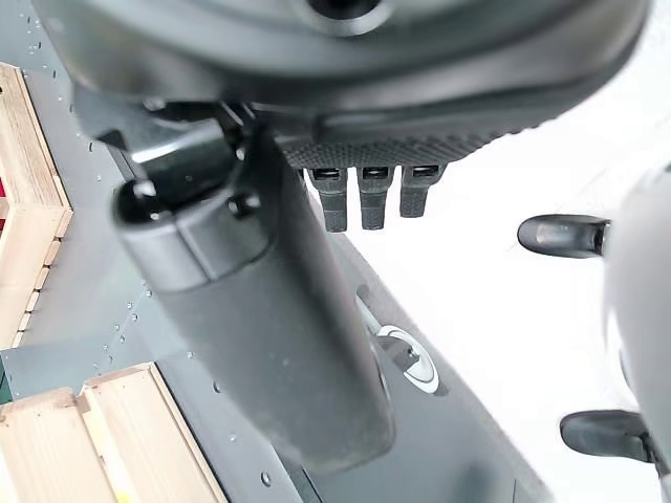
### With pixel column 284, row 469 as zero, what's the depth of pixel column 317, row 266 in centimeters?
-21.7 cm

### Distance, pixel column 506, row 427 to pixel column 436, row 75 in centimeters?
68.3 cm

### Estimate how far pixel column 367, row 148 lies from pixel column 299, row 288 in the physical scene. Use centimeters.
3.4 cm

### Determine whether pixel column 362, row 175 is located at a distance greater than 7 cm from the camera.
yes

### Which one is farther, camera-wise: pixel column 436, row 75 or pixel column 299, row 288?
pixel column 299, row 288

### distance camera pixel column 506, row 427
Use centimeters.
56.9 cm

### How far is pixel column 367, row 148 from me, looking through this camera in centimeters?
6.9 cm

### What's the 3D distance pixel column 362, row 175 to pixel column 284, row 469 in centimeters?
28.3 cm

